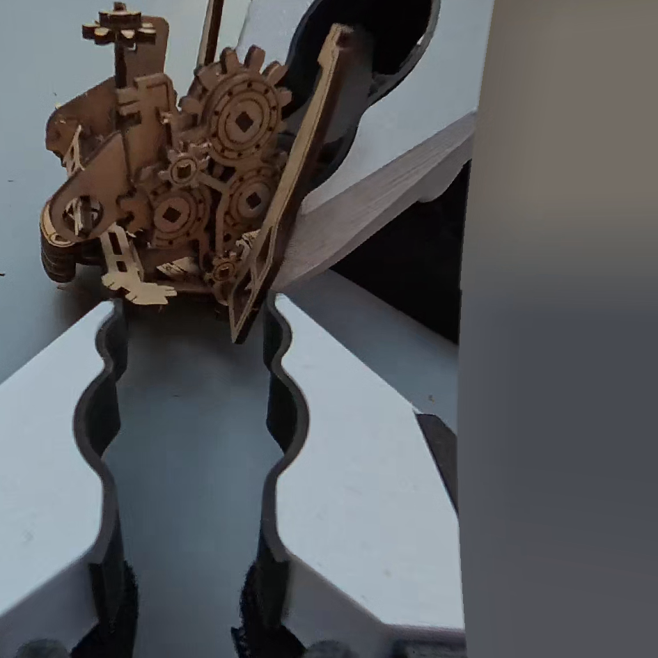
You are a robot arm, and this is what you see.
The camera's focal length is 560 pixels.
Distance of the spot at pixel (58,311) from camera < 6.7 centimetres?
No.

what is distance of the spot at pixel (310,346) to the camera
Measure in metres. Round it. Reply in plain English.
Measured from the camera, the spot at pixel (310,346) is 0.11 metres away.

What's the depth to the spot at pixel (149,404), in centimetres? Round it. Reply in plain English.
The camera is separated from the spot at pixel (149,404) by 16 centimetres.

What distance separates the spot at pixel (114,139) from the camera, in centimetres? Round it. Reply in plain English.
In this image, the depth of the spot at pixel (114,139) is roughly 12 centimetres.

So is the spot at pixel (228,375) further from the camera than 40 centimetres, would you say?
No.

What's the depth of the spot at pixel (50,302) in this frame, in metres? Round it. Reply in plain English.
Along the camera's viewing axis, the spot at pixel (50,302) is 0.16 metres out.

